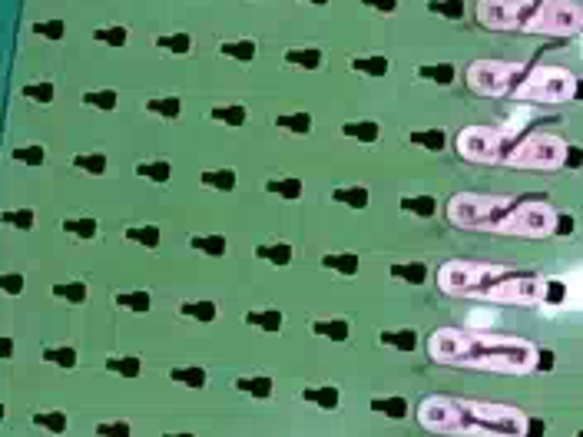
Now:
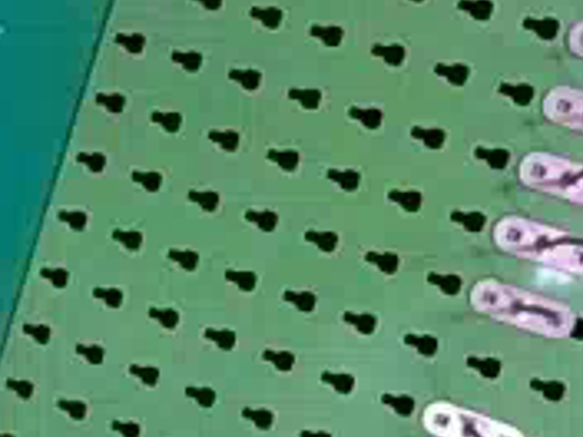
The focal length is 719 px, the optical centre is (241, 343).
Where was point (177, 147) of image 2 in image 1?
[76, 381]
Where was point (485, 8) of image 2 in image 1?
[360, 193]
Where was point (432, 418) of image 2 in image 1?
out of view
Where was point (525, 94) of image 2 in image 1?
[417, 270]
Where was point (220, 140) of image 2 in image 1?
[120, 364]
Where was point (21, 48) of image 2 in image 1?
out of view
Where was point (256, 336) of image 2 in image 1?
out of view
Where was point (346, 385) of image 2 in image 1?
out of view
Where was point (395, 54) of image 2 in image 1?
[282, 250]
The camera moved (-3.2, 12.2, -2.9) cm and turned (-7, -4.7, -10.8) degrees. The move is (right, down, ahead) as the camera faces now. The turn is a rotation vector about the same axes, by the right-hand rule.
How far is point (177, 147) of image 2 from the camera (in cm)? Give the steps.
Match in image 1: (76, 381)
Lens distortion: small
With the camera's turn undone = (76, 381) rotated by (7, 4.7, 10.8) degrees = (140, 268)
Disparity in y = 268 - 147 = 121 px
Pixels from centre = 268 - 343 = -75 px
Depth = (focal length × move down - pixels from centre × move ahead) / disparity = (719 × 12.2 - (-75) × (-2.9)) / 121 = (8771.8 - 217.5) / 121 = 8554.3 / 121 = 70.7 cm
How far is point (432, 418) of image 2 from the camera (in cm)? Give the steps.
Match in image 1: out of view, so can't triangulate
Estimated depth ≈ 67.9 cm
